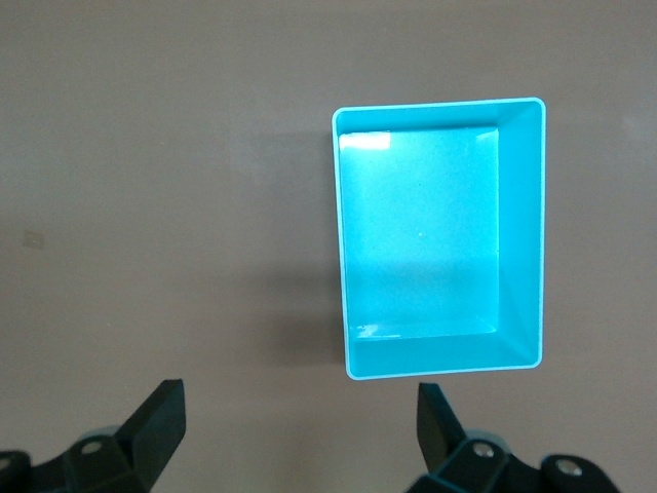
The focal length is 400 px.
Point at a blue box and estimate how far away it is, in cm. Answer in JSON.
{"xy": [441, 182], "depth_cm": 55.5}
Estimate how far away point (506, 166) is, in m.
0.538
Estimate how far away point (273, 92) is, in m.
0.534
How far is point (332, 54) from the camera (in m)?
0.530
